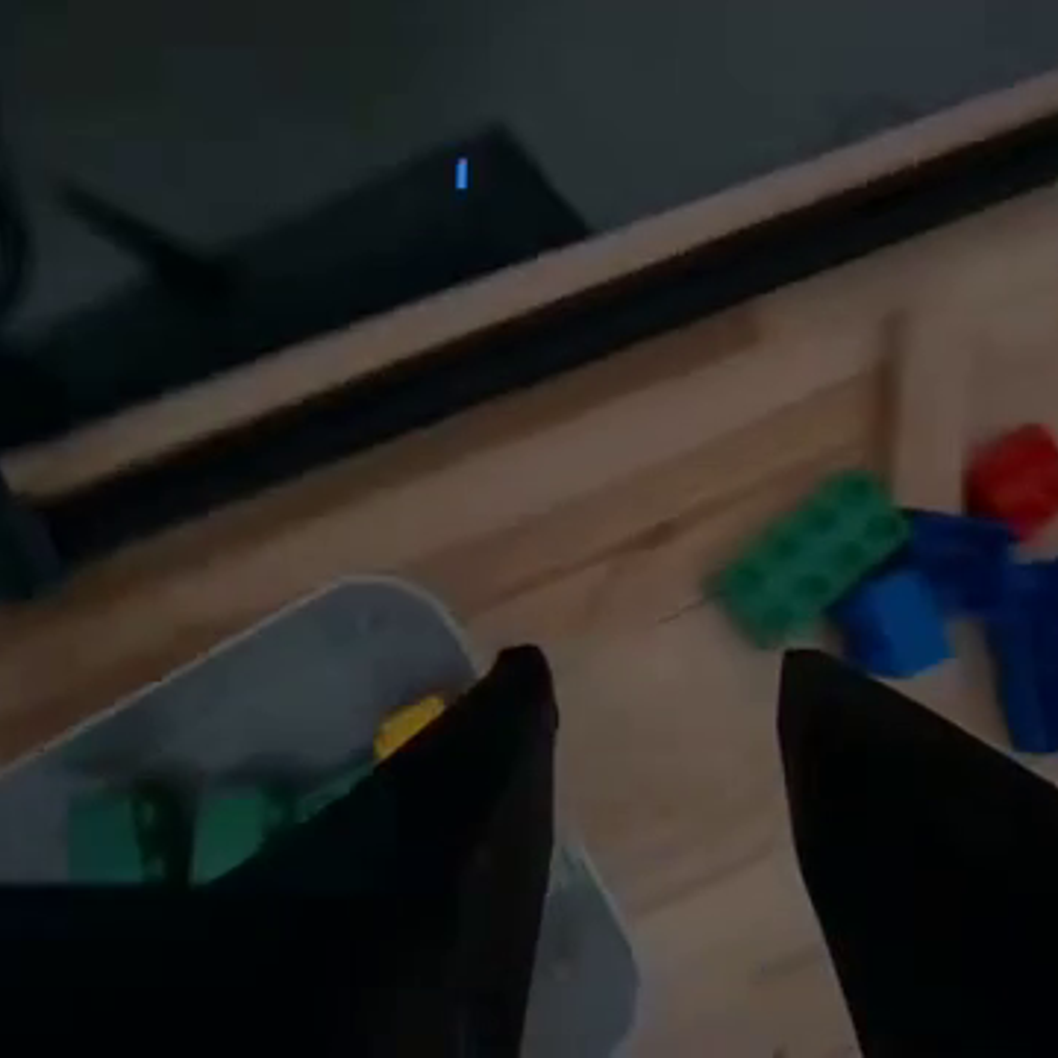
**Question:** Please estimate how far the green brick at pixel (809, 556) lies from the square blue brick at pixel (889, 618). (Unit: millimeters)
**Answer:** Straight line: 32mm.

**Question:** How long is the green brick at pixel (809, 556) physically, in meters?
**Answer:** Approximately 0.066m.

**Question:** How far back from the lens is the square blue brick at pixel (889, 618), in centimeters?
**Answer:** Maybe 30.2cm.

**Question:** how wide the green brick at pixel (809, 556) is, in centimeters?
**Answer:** Maybe 3.2cm.

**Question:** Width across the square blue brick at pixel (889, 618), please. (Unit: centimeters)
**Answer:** Somewhere near 3.2cm.

